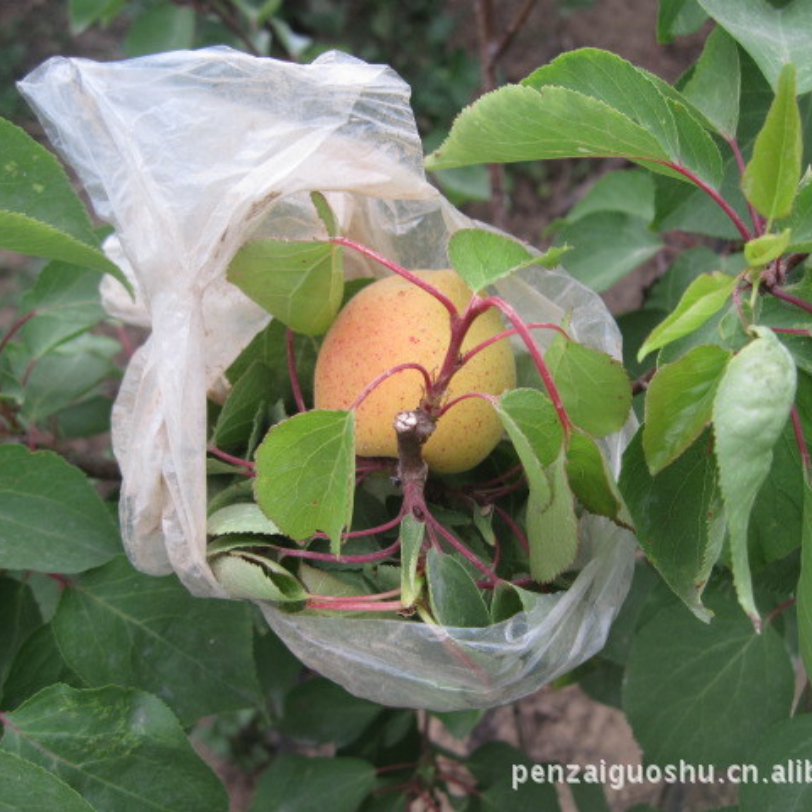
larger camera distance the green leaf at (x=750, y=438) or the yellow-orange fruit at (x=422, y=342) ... the yellow-orange fruit
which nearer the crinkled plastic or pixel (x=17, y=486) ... the crinkled plastic
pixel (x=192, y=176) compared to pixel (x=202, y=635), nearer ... pixel (x=192, y=176)
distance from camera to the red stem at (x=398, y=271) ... 33 cm
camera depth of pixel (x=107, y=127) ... 34 cm
